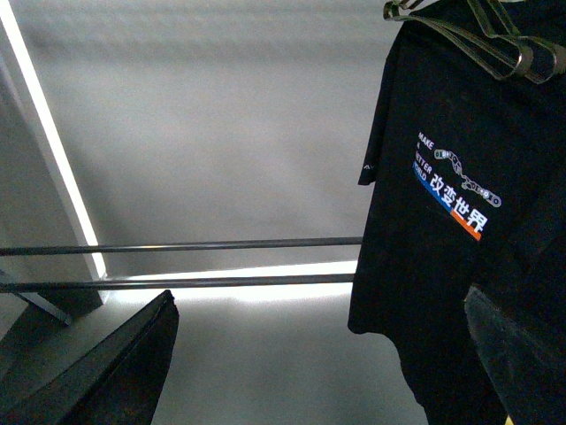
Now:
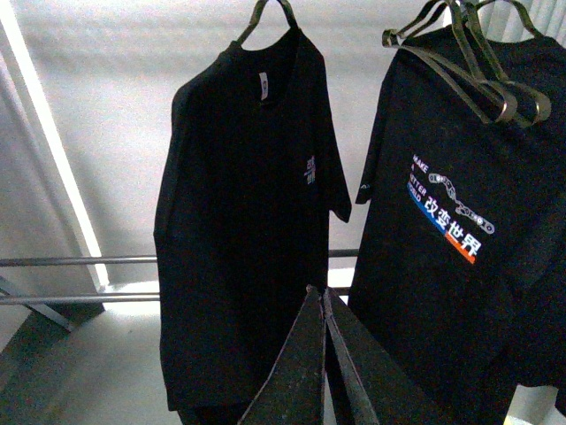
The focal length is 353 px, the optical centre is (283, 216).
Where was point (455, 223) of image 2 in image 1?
[460, 199]
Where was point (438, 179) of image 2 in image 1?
[443, 155]
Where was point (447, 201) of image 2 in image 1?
[453, 177]
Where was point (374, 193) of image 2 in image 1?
[378, 175]
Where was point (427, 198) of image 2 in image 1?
[433, 176]
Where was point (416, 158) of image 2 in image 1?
[421, 135]
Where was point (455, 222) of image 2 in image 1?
[460, 198]
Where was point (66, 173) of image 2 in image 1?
[63, 162]
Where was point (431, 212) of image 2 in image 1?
[436, 190]
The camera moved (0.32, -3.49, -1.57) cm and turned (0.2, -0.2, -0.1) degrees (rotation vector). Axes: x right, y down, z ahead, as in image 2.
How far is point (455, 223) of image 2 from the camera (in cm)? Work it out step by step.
In image 1: (460, 199)
Lens distortion: small
Corrected for the turn = (460, 199) rotated by (-0.2, 0.2, 0.1) degrees = (462, 201)
Disparity in y = 201 - 223 = -22 px
Pixels from centre = 201 - 216 = -15 px
Depth = (focal length * move down - pixels from centre * move ahead) / disparity = (353 * (-3.49) - (-15) * (-1.57)) / (-22) = (-1231.97 - 23.55) / (-22) = -1255.52 / (-22) = 57.1 cm
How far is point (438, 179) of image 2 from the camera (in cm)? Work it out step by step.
In image 1: (443, 155)
Lens distortion: small
Corrected for the turn = (443, 155) rotated by (-0.2, 0.2, 0.1) degrees = (444, 156)
Disparity in y = 156 - 179 = -23 px
Pixels from centre = 156 - 216 = -60 px
Depth = (focal length * move down - pixels from centre * move ahead) / disparity = (353 * (-3.49) - (-60) * (-1.57)) / (-23) = (-1231.97 - 94.2) / (-23) = -1326.17 / (-23) = 57.7 cm
